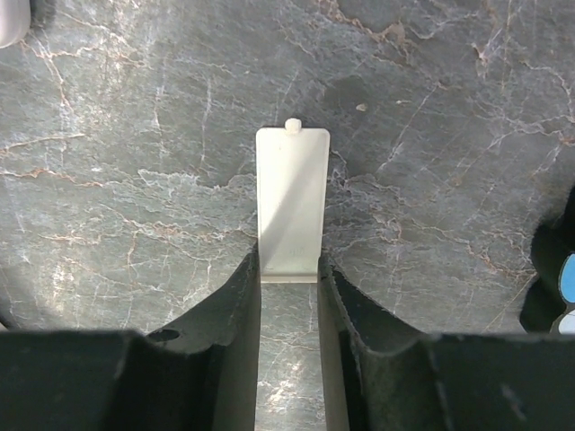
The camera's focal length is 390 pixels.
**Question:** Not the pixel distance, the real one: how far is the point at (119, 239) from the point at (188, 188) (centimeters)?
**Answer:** About 3.6 centimeters

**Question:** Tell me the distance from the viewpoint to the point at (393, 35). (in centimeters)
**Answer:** About 11.2 centimeters

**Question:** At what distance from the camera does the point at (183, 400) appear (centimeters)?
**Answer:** About 5.3 centimeters

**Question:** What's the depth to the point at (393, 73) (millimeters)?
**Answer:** About 117 millimeters

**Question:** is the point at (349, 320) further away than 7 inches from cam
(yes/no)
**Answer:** No

